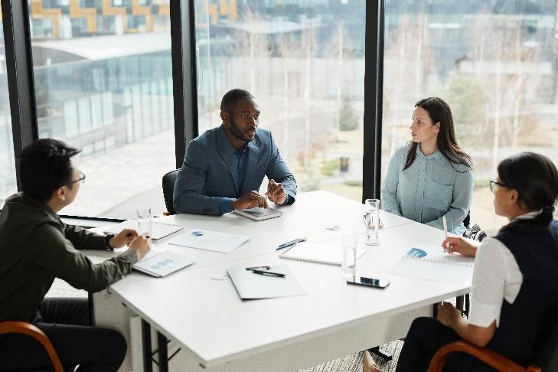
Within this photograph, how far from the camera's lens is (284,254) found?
9.02 feet

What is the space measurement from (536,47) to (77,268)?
2.89 metres

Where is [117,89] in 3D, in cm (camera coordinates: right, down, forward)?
(-124, -75, 510)

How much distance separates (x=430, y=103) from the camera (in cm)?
349

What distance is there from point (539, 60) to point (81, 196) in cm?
358

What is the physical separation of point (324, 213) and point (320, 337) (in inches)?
31.0

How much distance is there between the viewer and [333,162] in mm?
4629

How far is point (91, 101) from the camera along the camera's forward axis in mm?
5199

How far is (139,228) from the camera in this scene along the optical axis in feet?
9.39

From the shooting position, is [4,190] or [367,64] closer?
[367,64]

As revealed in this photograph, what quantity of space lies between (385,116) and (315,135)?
1.74 ft

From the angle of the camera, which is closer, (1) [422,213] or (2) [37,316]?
(2) [37,316]

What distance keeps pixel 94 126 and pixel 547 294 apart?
4.01 metres

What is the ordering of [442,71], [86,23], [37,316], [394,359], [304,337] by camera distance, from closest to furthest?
[304,337] < [37,316] < [394,359] < [442,71] < [86,23]

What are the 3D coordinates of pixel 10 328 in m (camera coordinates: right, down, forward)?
(-0.93, 0.49, 2.29)

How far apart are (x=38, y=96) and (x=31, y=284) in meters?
3.25

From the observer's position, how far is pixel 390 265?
2650 mm

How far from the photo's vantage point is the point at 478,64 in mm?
4059

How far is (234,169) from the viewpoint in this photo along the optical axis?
11.8ft

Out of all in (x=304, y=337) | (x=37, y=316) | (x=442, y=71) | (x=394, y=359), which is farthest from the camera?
(x=442, y=71)

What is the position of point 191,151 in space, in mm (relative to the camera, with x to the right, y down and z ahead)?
(-470, -187, 3562)

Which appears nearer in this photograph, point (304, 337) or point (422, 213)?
point (304, 337)

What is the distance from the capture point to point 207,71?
15.8 ft
